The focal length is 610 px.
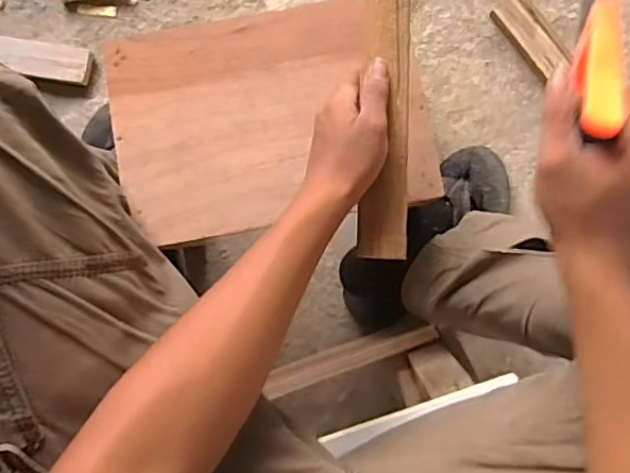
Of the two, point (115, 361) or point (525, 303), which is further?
point (525, 303)

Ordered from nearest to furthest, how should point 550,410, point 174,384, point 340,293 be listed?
point 174,384
point 550,410
point 340,293

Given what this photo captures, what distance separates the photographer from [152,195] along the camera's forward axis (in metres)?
0.617

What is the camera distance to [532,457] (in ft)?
1.516

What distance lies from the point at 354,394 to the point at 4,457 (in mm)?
535

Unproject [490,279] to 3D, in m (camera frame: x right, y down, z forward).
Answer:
(0.169, 0.037, 0.612)

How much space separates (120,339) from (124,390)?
0.054 m

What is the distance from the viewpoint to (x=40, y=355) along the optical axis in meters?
0.367

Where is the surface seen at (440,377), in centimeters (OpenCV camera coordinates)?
(12.0, 13.2, 62.2)

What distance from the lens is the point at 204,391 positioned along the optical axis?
375 millimetres

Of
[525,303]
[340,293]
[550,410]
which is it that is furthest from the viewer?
[340,293]

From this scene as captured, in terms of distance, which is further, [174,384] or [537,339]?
[537,339]

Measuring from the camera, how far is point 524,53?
2.622 feet

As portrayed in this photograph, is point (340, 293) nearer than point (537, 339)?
No

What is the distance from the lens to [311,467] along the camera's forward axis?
1.485ft

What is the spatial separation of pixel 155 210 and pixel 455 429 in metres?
0.340

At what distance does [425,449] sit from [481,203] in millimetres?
389

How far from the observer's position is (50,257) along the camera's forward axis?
372mm

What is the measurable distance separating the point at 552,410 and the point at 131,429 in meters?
0.310

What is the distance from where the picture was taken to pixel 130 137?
2.024 ft

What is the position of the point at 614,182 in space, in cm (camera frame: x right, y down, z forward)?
(18.2, -3.5, 37.6)

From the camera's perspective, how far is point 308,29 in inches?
24.55

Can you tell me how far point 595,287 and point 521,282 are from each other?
0.656ft
